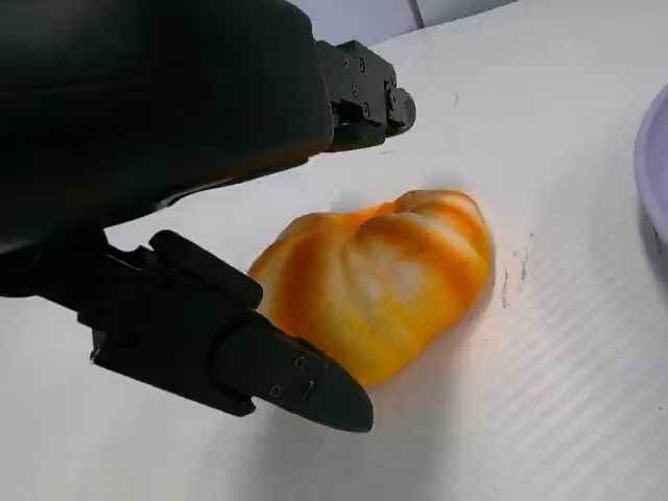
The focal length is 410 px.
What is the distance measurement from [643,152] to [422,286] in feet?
0.316

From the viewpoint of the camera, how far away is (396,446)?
0.485 feet

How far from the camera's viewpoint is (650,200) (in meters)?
0.134

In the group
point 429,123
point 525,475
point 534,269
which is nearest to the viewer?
point 525,475

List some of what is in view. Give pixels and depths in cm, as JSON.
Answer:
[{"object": "orange-and-white bread roll", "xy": [381, 278], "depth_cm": 14.6}]

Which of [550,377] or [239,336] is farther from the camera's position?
[550,377]

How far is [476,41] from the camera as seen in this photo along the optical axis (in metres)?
0.352

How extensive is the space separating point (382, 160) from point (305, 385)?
0.214m

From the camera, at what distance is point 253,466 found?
16.8cm

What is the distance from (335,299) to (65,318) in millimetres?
313

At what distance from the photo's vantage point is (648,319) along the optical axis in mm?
139

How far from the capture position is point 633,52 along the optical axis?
24.8 cm

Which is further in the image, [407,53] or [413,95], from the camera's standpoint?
[407,53]

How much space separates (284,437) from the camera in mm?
171

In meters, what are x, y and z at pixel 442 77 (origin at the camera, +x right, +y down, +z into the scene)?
(0.083, -0.143, 0.334)

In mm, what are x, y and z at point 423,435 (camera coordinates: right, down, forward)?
(30, 66, 146)

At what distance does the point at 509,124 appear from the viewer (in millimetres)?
252

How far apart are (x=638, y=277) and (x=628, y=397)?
0.049 meters
